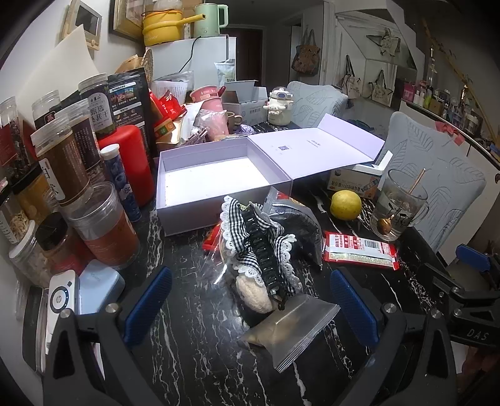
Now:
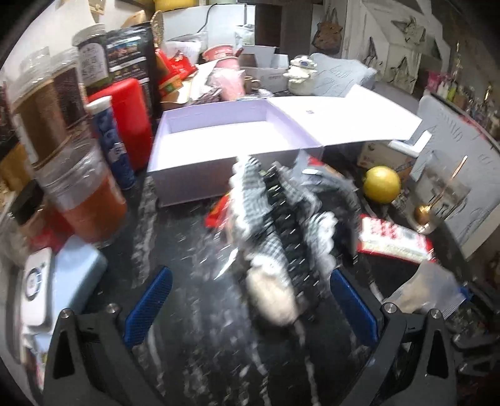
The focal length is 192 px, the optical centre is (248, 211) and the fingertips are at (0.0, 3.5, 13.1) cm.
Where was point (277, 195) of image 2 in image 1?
[253, 225]
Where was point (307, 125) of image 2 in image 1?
[279, 161]
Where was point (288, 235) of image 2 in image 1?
[261, 252]
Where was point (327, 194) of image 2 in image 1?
[291, 220]
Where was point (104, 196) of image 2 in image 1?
[121, 229]
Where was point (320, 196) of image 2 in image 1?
[286, 222]
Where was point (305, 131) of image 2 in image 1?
[278, 167]
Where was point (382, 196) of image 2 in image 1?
[345, 215]
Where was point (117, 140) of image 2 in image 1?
[125, 182]
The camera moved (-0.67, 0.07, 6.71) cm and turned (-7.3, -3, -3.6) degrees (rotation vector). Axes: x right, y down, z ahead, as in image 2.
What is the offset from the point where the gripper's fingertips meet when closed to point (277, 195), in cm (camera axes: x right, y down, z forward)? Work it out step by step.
In image 1: (253, 225)
Lens distortion: too large to triangulate
Depth ≈ 14.8 cm
Right of the camera = (x - centre x) · depth / focal length = (277 - 248) · 14.8 / 192 = 2.2 cm
Down from the camera = (y - centre y) · depth / focal length = (195 - 211) · 14.8 / 192 = -1.2 cm
Offset = (right, down, depth) - fingertips = (2.2, -1.2, 14.8) - (0.0, 3.5, 13.1) = (2.2, -4.7, 1.7) cm
Would the fingertips close on that exact spot? no
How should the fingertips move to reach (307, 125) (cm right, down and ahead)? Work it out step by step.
In image 1: (279, 161)
Lens distortion: too large to triangulate
Depth ≈ 27.2 cm
Right of the camera ≈ 9.2 cm
Down from the camera ≈ -13.6 cm
Offset = (right, down, depth) - fingertips = (9.2, -13.6, 27.2) - (0.0, 3.5, 13.1) = (9.2, -17.1, 14.1) cm
Would the fingertips close on that exact spot? no
